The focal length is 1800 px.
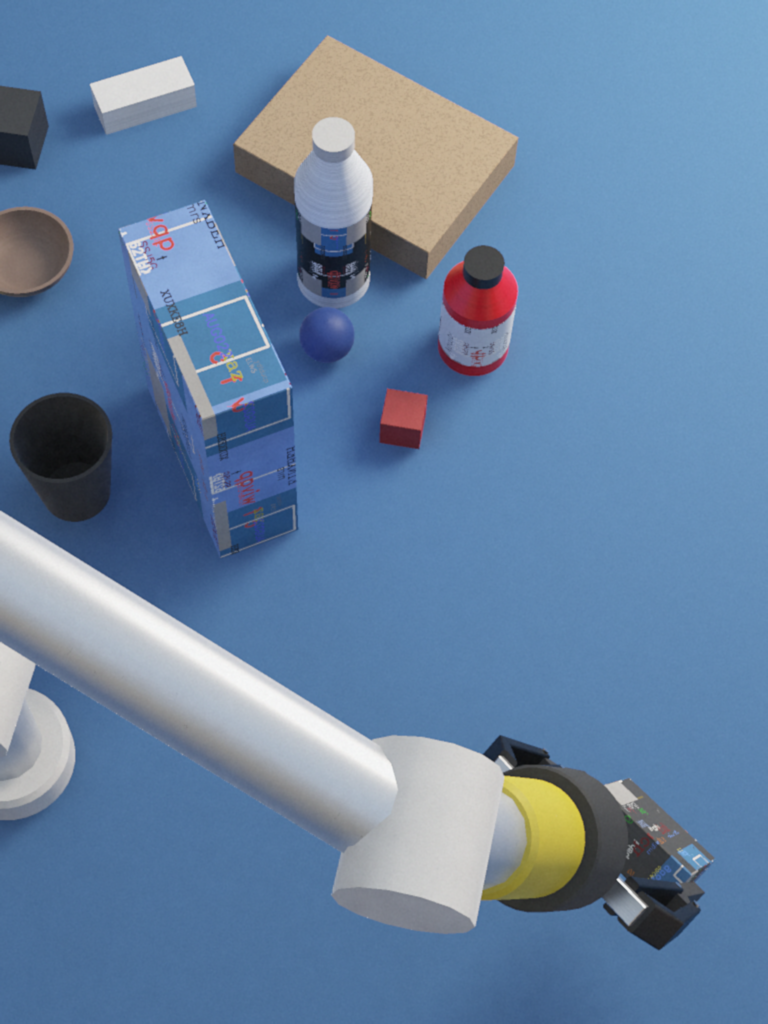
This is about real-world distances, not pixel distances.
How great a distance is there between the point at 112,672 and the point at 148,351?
51.8cm

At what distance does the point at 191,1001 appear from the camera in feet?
3.88

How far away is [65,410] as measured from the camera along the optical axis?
1295 millimetres

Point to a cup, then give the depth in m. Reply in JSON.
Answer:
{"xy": [64, 452], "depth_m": 1.336}

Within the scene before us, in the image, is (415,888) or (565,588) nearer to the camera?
(415,888)

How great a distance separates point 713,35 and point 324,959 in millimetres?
855

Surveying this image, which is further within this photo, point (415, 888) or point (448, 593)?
point (448, 593)

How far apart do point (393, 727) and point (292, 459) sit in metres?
0.20

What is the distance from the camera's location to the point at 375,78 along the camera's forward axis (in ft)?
4.83

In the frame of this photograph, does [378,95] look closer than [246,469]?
No

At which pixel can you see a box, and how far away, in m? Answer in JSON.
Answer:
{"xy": [213, 377], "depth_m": 1.143}

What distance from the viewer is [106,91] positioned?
1471 millimetres

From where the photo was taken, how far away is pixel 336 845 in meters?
0.82

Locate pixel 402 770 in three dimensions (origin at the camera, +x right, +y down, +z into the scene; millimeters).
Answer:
(8, 117, 816)

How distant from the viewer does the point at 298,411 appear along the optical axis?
4.520ft

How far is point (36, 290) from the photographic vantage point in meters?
1.39

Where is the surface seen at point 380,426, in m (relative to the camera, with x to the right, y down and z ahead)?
(-0.003, -0.064, 1.343)

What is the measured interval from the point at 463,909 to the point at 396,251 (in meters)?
0.73

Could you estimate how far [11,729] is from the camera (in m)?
1.10
